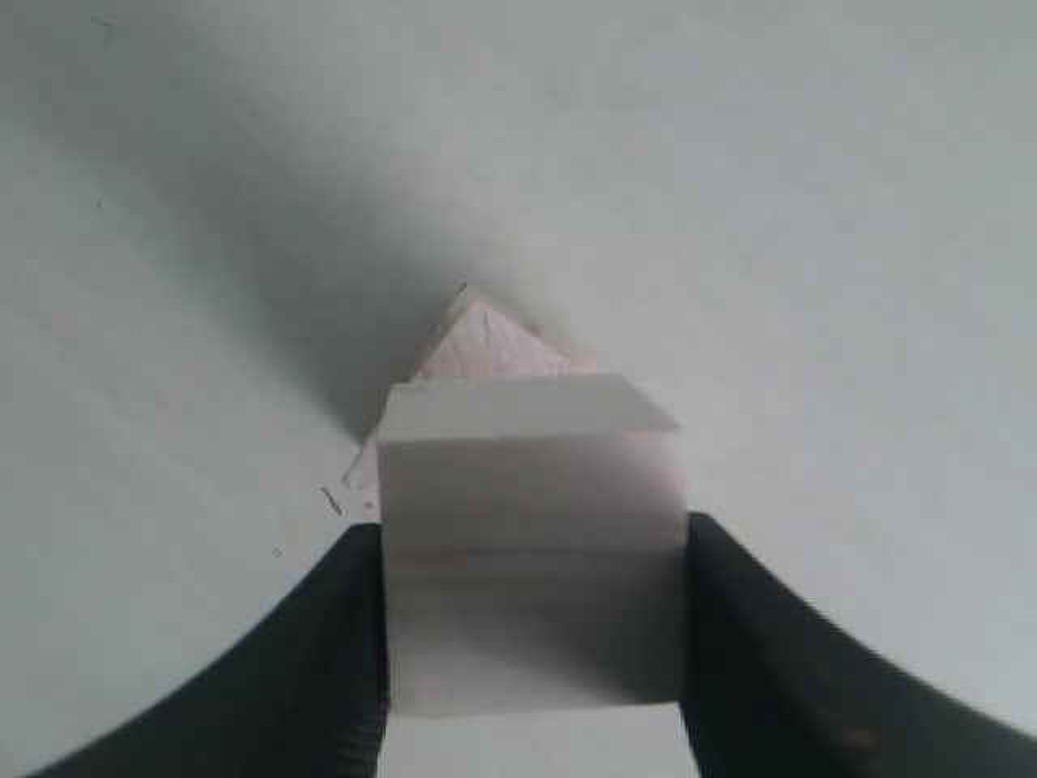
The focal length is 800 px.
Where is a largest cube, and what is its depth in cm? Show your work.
Location: (535, 490)
Edge pixels: (385, 551), (682, 535)
Size in pixels = sqrt((682 - 385)^2 + (551 - 535)^2) = 297 px
Real size: about 3.9 cm
Distance from the camera = focal length * real size / size in pixels = 800 * 3.9 / 297 = 10.5 cm
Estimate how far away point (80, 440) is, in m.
0.35
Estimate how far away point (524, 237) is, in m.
0.36
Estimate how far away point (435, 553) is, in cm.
10.4
